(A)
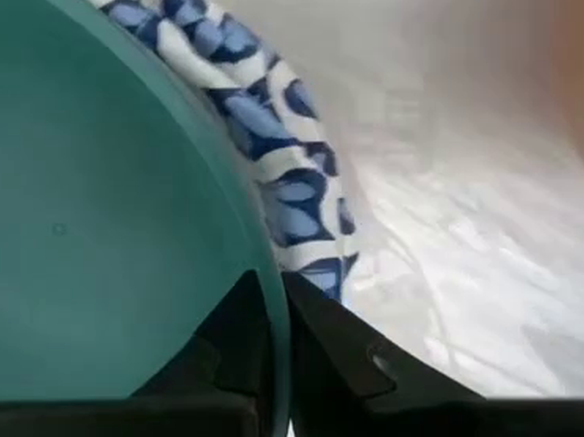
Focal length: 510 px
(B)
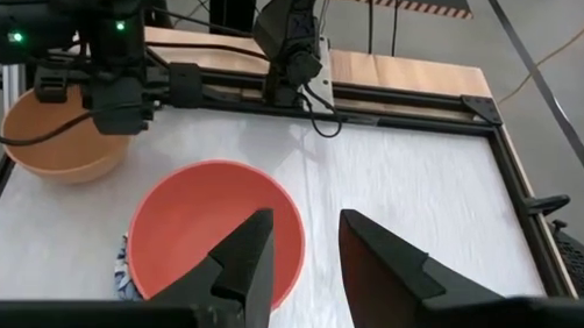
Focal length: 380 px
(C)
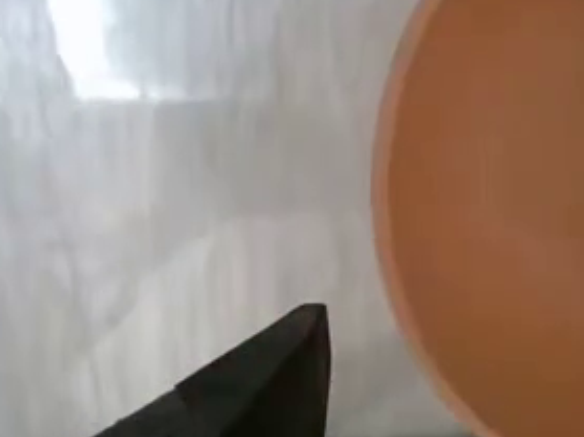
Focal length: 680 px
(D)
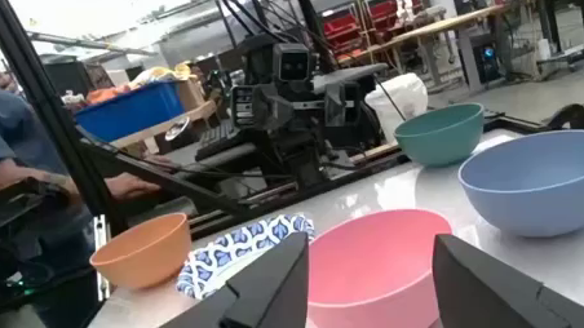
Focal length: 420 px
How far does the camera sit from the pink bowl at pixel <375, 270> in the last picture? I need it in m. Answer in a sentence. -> The camera sees the pink bowl at pixel <375, 270> in the last picture at a depth of 0.40 m.
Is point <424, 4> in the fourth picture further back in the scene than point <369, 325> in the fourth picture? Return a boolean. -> True
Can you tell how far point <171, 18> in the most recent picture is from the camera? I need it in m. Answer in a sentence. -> The camera is separated from point <171, 18> in the most recent picture by 4.02 m.
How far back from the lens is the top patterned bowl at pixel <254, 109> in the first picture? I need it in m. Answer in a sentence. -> Looking through the camera, the top patterned bowl at pixel <254, 109> in the first picture is about 0.12 m away.
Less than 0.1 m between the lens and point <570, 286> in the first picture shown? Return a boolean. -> False
